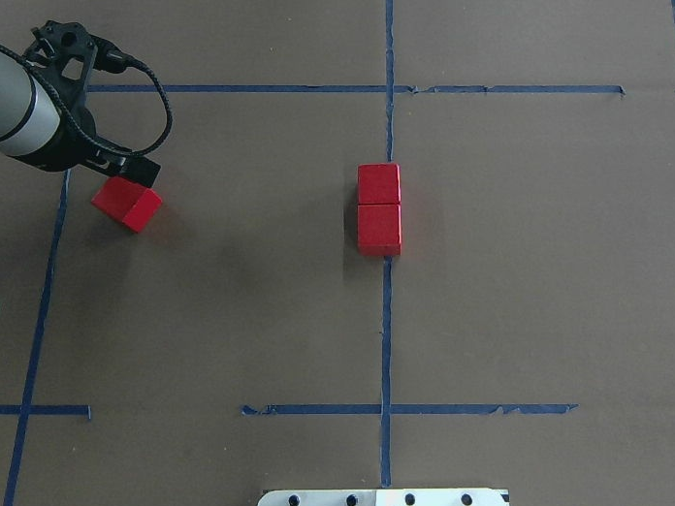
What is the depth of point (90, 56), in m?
0.63
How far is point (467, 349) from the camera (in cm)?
78.0
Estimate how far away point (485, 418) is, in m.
0.76
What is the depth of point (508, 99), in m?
0.89
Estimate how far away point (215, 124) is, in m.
0.88
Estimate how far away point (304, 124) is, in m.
0.88
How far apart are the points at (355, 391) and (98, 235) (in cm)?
36.4
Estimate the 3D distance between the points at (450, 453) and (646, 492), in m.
0.21
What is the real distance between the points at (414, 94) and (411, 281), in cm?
24.9
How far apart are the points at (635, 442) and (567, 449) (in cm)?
7.5
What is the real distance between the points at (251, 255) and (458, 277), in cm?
25.0
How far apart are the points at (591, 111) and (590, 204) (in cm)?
12.8
